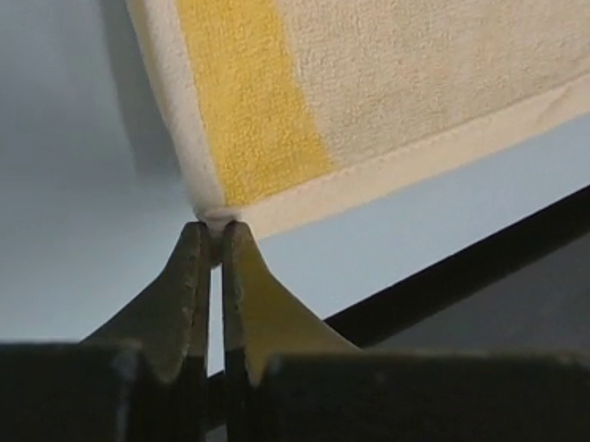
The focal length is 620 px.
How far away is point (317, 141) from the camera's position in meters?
0.172

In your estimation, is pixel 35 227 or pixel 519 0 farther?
pixel 519 0

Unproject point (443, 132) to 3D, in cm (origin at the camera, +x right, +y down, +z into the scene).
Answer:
(4.5, -2.8, 19.5)

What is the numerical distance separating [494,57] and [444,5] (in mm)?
28

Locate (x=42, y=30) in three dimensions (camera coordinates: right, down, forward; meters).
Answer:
(-0.055, -0.041, 0.125)

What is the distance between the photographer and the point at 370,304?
228mm

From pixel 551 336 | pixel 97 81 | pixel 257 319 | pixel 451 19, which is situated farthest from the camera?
pixel 551 336

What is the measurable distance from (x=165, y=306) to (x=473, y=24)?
0.429ft

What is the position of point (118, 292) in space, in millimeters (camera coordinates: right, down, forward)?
(-50, 20, 171)

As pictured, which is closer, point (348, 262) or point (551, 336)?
point (348, 262)

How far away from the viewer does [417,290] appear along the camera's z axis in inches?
9.34

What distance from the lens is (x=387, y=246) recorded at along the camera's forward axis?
8.52 inches

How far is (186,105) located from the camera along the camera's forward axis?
5.78 inches

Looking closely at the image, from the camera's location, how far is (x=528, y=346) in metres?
0.288

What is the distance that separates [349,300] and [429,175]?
0.169 ft

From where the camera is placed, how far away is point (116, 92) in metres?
0.141

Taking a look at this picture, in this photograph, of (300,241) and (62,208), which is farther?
(300,241)

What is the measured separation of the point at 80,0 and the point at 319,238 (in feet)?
0.342

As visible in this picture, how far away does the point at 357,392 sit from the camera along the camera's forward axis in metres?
0.034

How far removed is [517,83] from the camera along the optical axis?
0.200 metres

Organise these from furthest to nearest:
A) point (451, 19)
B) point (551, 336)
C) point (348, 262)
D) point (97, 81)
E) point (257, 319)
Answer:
point (551, 336) → point (348, 262) → point (451, 19) → point (97, 81) → point (257, 319)

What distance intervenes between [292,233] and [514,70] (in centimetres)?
8.5

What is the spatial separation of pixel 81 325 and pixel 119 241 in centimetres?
2.8
